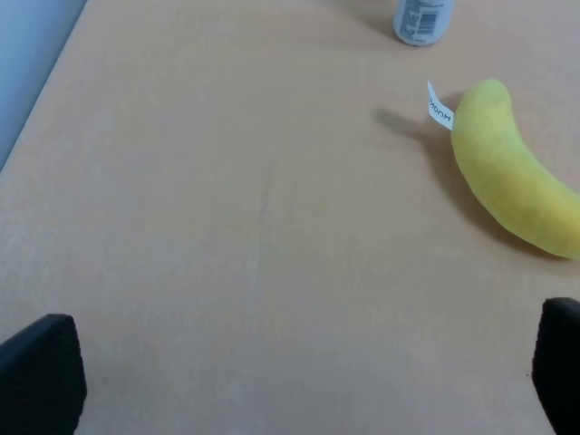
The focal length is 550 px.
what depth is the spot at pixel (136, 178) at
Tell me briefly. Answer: Roughly 426 millimeters from the viewpoint.
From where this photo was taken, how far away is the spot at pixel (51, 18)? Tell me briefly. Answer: Its depth is about 514 millimeters.
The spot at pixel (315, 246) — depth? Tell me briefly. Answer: Roughly 397 millimeters from the viewpoint.
